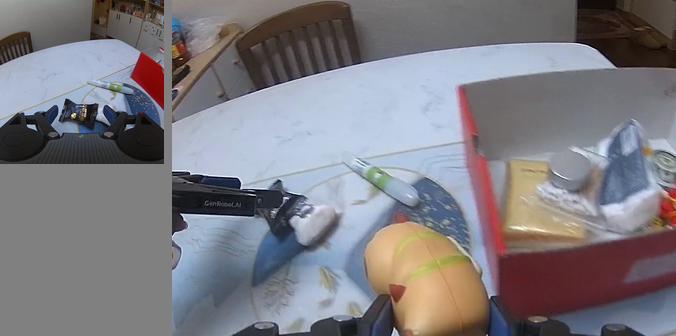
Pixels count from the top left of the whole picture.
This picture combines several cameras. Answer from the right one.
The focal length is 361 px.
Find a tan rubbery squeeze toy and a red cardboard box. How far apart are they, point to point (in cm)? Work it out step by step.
Tan rubbery squeeze toy: at (429, 281), depth ≈ 12.6 cm
Red cardboard box: at (633, 267), depth ≈ 23.0 cm
Difference across the image ≈ 14.2 cm
Depth difference = 23.0 − 12.6 = 10.4 cm
Total distance = √(difference across the image² + depth difference²) = √(14.2² + 10.4²) = 17.6 cm
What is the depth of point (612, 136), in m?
0.356
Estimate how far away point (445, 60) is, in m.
0.605
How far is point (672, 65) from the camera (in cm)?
192.8
